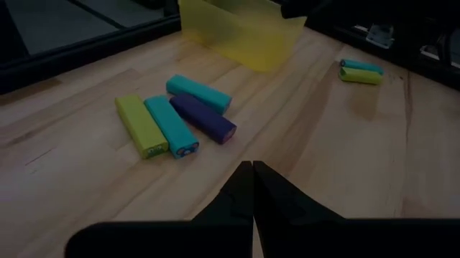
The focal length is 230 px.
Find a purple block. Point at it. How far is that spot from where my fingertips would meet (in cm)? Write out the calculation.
Where the fingertips would meet: pixel (253, 171), depth ≈ 11.0 cm
Purple block: pixel (195, 112), depth ≈ 24.7 cm
Ahead = object depth - fingertip depth = 24.7 - 11.0 = 13.7 cm
Right of the fingertips ≈ -4.8 cm
Down from the fingertips ≈ -3.9 cm
Total distance = √(ahead² + right² + down²) = √(13.7² + (-4.8)² + (-3.9)²) = 15.0 cm
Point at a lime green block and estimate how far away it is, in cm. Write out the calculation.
Pixel: (149, 139)
Edge pixels: (128, 131), (152, 119)
Size in the image = √((152 - 128)² + (131 - 119)²) = 27 px
Real size ≈ 2.4 cm
Depth = focal length × real size / size in the image = 230 × 2.4 / 27 = 20.4 cm
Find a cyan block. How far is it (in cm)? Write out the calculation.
Pixel: (181, 85)
Edge pixels: (168, 81), (229, 106)
Size in the image = √((229 - 168)² + (106 - 81)²) = 66 px
Real size ≈ 7.8 cm
Depth = focal length × real size / size in the image = 230 × 7.8 / 66 = 27.2 cm
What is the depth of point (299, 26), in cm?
37.1
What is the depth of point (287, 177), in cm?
22.8
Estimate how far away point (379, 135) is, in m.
0.31
